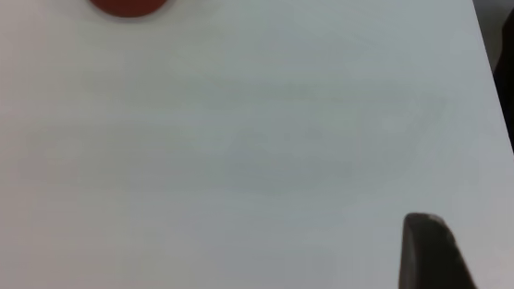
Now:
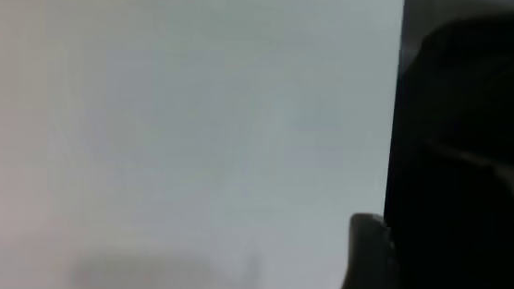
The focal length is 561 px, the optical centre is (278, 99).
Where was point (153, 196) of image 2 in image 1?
[302, 206]
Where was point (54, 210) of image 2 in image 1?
[222, 232]
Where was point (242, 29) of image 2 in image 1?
[338, 57]
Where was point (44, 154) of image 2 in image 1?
[204, 188]
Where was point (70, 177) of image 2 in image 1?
[229, 203]
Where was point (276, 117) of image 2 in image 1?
[391, 120]
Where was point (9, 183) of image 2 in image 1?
[182, 216]
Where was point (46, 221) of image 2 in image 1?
[218, 241]
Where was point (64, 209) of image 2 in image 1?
[230, 229]
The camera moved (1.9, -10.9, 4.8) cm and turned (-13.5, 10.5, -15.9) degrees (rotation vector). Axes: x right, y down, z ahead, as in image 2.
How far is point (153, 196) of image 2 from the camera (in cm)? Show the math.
Match in image 1: (302, 206)
Lens distortion: small
With the camera's turn undone = (302, 206) rotated by (13.5, -10.5, 15.9) degrees = (188, 62)
Shift in y = 62 - 196 = -134 px
Pixels from centre = 62 - 99 = -37 px
Depth = (focal length × move down - pixels from centre × move ahead) / shift = (561 × (-10.9) - (-37) × 4.8) / (-134) = (-6114.9 - (-177.6)) / (-134) = -5937.3 / (-134) = 44.3 cm
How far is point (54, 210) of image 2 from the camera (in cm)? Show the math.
Match in image 1: (222, 232)
Lens distortion: small
With the camera's turn undone = (222, 232) rotated by (13.5, -10.5, 15.9) degrees = (102, 66)
Shift in y = 66 - 210 = -144 px
Pixels from centre = 66 - 99 = -33 px
Depth = (focal length × move down - pixels from centre × move ahead) / shift = (561 × (-10.9) - (-33) × 4.8) / (-144) = (-6114.9 - (-158.4)) / (-144) = -5956.5 / (-144) = 41.4 cm
